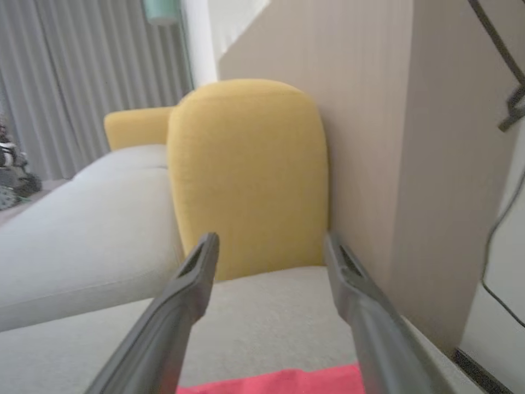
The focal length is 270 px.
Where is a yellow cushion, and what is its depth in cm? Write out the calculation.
Pixel: (246, 140)
Edges: (171, 188), (327, 165)
Span in pixels = sqrt((327 - 171)^2 + (188 - 165)^2) = 158 px
Actual span ≈ 29.5 cm
Depth = focal length * actual span / span in pixels = 270 * 29.5 / 158 = 50.4 cm
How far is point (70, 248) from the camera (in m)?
0.611
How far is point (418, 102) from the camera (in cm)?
35.9
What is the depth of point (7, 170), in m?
2.300
